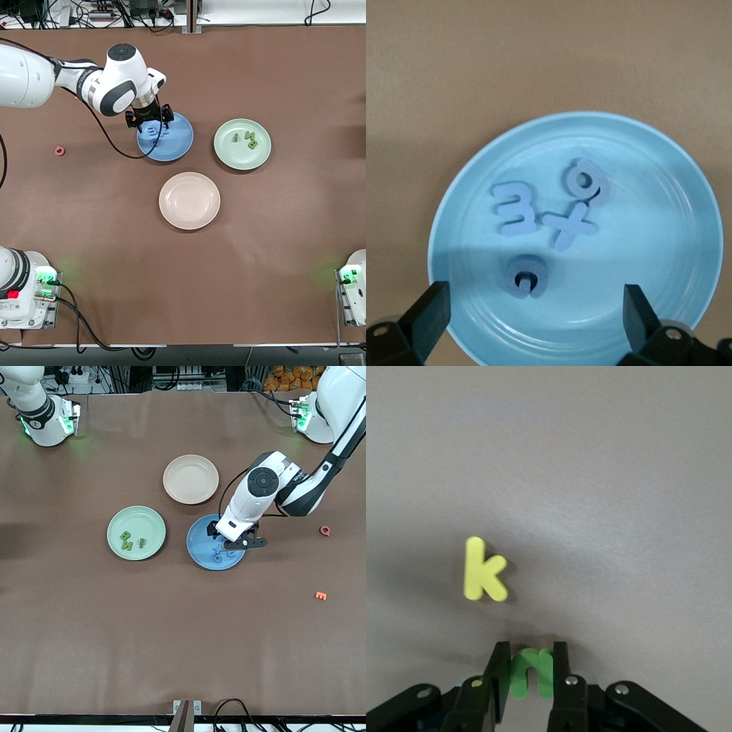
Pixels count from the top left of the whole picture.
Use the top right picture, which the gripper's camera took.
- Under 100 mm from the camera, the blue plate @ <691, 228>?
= no
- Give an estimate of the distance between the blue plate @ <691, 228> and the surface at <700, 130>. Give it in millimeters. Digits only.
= 71
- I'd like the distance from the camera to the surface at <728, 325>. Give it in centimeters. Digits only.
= 24.3
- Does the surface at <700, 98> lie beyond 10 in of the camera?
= no
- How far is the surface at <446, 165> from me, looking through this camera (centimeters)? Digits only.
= 20.1
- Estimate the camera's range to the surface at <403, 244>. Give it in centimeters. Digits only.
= 20.8
